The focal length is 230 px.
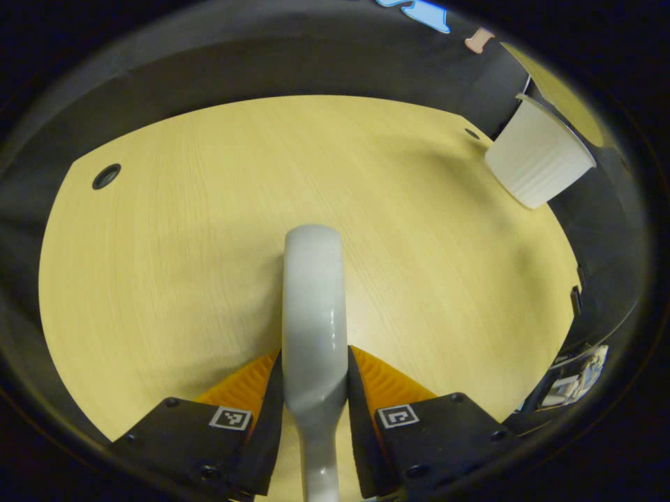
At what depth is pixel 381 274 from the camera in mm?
195

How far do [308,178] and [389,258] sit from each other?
0.123 meters

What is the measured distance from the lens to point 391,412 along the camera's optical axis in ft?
0.216

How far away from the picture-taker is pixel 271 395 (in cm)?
8.5

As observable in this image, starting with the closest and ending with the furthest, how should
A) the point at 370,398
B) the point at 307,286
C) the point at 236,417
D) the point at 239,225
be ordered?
the point at 236,417
the point at 370,398
the point at 307,286
the point at 239,225

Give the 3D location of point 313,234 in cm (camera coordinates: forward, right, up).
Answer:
(15.1, -1.5, 1.3)

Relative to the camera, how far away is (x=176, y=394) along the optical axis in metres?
0.108

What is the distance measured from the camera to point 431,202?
9.88 inches

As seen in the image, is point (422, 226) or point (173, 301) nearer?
point (173, 301)

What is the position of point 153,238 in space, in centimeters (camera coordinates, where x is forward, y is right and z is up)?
(15.7, -16.7, 1.5)

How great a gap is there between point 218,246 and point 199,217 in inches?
1.62

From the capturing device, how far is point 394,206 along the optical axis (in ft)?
0.765

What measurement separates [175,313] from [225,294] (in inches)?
1.90

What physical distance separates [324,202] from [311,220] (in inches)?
1.09

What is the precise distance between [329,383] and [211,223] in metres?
0.174

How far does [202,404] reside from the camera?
0.059m

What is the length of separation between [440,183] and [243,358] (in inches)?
12.67

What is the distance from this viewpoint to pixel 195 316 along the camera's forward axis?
0.143 m

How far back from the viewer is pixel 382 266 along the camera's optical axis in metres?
0.199

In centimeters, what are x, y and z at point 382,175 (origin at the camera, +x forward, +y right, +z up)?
(25.1, 5.9, 10.3)

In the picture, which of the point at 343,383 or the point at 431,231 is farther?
the point at 431,231

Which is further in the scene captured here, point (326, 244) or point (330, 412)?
point (326, 244)

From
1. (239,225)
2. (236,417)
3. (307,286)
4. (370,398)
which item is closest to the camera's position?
(236,417)
